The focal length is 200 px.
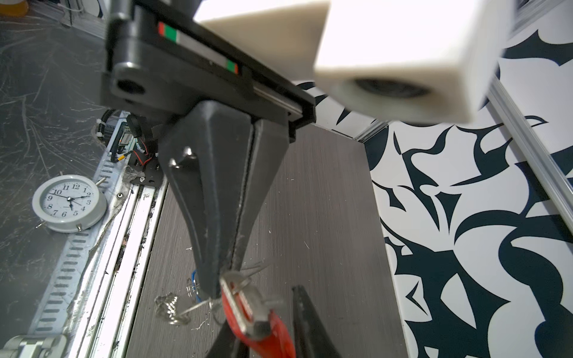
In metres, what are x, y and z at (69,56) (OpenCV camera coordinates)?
(-0.474, -0.273, 0.467)

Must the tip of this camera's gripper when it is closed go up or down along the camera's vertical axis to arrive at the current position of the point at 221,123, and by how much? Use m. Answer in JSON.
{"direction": "up", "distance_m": 0.071}

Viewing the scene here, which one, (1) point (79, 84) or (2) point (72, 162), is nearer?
(2) point (72, 162)

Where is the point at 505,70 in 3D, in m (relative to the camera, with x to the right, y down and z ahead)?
(0.626, -0.280, 0.541)

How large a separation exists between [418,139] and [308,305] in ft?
2.724

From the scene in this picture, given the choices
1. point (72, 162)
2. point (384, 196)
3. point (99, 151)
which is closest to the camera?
point (72, 162)

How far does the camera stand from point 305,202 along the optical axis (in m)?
0.617

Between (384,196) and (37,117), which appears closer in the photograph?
(37,117)

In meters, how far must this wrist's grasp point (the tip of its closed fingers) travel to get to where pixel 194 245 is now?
0.045

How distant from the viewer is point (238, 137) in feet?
0.275

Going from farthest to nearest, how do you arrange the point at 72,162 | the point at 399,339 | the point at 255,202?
the point at 399,339
the point at 72,162
the point at 255,202

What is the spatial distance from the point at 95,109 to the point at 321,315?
2.309ft

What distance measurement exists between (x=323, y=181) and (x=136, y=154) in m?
0.536

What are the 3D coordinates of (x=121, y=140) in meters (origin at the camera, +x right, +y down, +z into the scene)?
(-0.317, -0.079, 0.417)

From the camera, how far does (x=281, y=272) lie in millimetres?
500

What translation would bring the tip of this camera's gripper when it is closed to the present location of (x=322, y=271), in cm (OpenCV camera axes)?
(13.6, 18.4, 46.0)

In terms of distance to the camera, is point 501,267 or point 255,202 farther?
point 501,267

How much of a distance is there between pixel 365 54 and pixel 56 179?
48.4 cm

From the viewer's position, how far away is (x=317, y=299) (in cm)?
51.6

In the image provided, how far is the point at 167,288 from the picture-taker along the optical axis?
0.388 m

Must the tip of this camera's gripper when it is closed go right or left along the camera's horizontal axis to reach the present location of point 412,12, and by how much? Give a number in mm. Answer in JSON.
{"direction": "right", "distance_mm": 24}

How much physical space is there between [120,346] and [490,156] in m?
0.915

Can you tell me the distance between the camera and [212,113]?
76 millimetres

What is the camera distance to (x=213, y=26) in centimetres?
7.4

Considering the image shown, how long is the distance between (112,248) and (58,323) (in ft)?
0.378

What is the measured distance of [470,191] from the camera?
1.823 feet

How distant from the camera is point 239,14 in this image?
0.064m
